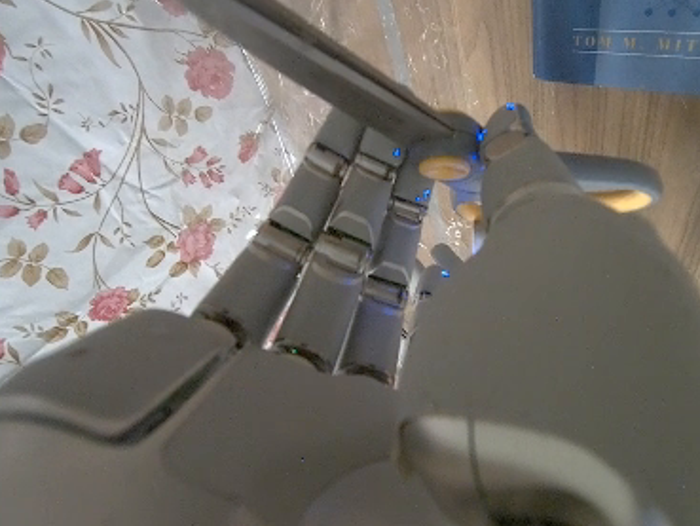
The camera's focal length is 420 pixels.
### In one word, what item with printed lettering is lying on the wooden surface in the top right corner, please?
Book

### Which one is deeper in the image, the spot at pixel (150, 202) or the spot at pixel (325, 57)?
the spot at pixel (150, 202)

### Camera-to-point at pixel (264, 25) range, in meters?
roughly 0.113 m

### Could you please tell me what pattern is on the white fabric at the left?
Pink roses with brown leaves

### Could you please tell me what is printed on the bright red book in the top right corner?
The book is blue, not red; it reads "TOM M. MIT".

